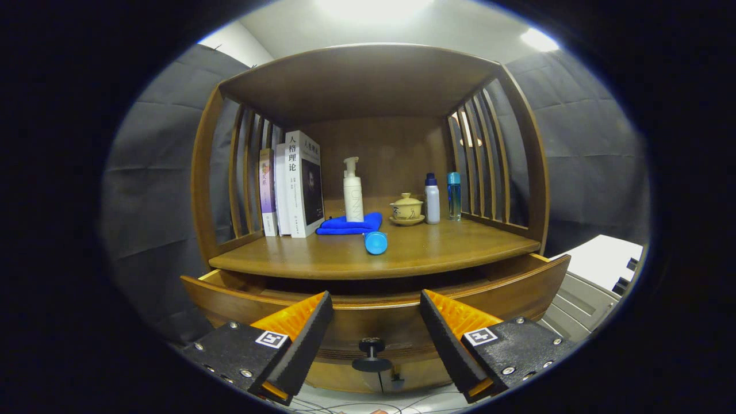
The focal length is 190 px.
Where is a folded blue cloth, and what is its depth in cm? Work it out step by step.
Position in the image: (349, 226)
Endpoints: (317, 229), (381, 221)
Span in pixels = sqrt((381 - 317)^2 + (229 - 221)^2) = 64 px
Physical span: about 14.8 cm
Distance from the camera = focal length * physical span / span in pixels = 190 * 14.8 / 64 = 43.9 cm
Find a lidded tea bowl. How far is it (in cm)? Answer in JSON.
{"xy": [407, 209], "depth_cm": 42.9}
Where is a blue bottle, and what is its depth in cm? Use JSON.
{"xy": [454, 196], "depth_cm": 45.5}
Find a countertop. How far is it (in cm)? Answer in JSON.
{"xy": [437, 250], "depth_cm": 25.5}
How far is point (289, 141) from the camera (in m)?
0.35
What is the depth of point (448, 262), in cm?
20.9
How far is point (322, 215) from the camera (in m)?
0.52
